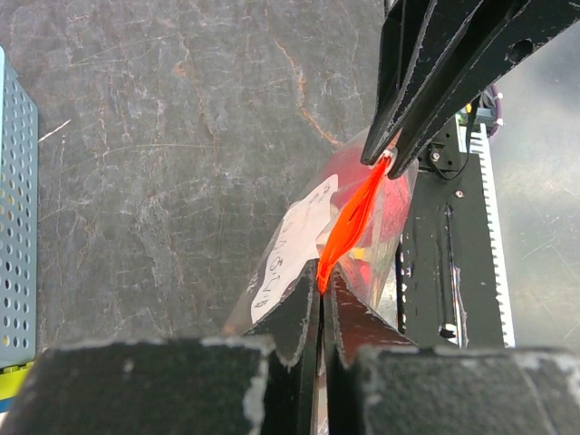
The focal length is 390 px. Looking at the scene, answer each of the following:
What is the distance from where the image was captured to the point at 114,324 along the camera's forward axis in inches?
15.07

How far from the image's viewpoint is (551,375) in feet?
0.10

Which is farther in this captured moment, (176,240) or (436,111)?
(176,240)

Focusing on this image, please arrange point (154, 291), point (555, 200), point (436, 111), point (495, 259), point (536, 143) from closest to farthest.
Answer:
point (436, 111) → point (154, 291) → point (495, 259) → point (555, 200) → point (536, 143)

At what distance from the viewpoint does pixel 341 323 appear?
8.6 cm

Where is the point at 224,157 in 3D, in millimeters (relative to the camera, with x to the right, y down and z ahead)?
(-73, -68, 455)

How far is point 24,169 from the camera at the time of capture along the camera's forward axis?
1.296 feet

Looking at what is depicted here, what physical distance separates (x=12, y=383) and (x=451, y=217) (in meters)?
0.45

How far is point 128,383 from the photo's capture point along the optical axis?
33mm

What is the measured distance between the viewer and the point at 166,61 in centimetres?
49.4

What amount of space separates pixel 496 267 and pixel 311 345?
432 mm

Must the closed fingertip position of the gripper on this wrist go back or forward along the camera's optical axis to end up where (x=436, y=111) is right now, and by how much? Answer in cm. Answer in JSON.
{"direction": "forward", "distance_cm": 1.9}

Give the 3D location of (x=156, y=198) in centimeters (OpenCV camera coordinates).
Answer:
(-14.0, -2.0, 43.0)

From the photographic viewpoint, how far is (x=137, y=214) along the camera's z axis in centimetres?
42.2

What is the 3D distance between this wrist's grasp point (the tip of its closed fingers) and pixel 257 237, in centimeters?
28.0

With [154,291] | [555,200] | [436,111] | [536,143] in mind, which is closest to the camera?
[436,111]

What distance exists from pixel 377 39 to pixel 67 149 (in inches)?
16.33

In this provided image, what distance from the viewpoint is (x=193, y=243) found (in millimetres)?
416

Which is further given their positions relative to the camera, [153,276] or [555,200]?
[555,200]

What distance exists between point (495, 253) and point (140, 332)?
39.2cm

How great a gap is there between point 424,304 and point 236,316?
199 mm

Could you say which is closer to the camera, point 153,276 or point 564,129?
point 153,276

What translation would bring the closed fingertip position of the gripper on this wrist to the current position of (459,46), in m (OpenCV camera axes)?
(0.057, -0.089, 0.005)

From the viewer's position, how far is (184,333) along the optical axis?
385mm

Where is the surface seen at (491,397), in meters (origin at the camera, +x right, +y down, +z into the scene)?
(0.016, 0.014, 0.029)

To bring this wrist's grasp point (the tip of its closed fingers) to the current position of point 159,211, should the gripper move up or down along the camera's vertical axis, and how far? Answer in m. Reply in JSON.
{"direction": "up", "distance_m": 0.025}
